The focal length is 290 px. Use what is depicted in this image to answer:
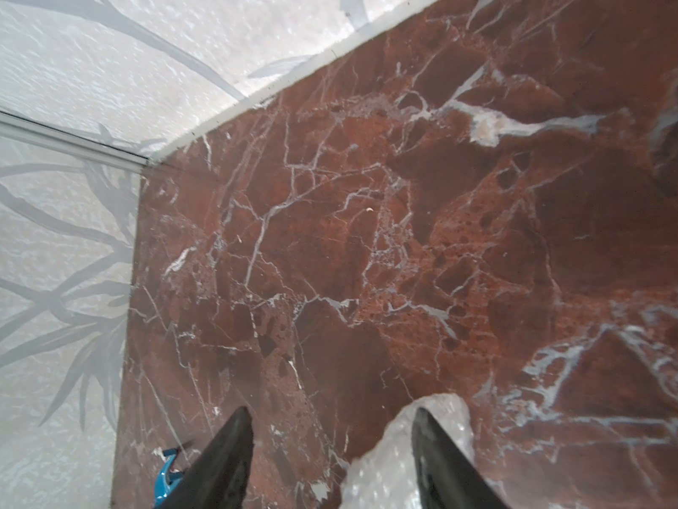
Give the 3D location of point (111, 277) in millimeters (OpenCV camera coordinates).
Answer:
(-503, 48, 611)

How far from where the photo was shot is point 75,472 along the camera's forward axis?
565mm

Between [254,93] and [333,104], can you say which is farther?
[254,93]

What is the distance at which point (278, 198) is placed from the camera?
31.3 centimetres

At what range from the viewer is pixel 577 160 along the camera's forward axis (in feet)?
0.525

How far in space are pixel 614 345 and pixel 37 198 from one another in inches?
32.05

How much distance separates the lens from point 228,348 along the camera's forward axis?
34.7 centimetres

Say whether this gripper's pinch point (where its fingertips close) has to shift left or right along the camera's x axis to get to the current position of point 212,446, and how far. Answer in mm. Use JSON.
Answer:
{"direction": "left", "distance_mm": 31}

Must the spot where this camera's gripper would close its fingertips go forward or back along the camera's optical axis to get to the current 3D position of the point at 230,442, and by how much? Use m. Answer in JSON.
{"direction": "back", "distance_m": 0.019}

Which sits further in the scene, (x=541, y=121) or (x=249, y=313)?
(x=249, y=313)

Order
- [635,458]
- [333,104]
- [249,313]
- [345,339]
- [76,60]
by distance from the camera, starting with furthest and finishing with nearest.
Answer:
[76,60], [249,313], [333,104], [345,339], [635,458]

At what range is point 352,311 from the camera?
0.789 feet

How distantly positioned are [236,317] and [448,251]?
0.257 m

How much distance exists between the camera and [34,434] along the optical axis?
519mm

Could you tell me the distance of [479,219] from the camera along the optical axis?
18.7cm

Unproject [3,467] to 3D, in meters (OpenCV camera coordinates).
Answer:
(-0.606, 0.359, 0.489)

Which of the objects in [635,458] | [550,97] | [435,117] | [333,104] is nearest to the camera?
[635,458]

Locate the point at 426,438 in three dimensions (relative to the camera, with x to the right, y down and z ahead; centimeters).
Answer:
(2.4, 4.8, 8.0)

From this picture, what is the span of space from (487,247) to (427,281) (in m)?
0.043

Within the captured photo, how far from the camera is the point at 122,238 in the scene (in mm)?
626

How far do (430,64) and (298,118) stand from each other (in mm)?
141

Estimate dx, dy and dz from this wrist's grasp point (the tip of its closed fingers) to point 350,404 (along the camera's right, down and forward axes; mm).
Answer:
(12, 63, 139)

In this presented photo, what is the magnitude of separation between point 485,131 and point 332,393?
21.9 cm

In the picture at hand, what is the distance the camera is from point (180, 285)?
0.441 metres

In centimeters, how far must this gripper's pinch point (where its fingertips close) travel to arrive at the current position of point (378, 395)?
13.8

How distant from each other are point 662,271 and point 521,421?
9.7 cm

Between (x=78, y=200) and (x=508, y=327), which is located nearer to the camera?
(x=508, y=327)
